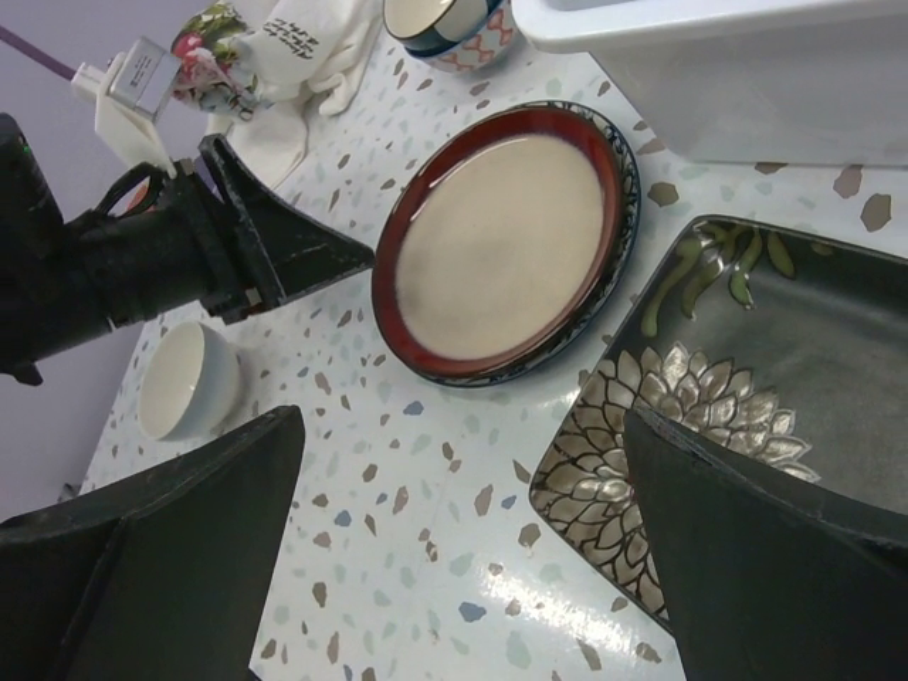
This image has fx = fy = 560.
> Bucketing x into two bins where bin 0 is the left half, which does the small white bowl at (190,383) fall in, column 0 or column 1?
column 0
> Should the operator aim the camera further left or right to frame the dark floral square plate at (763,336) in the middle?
right
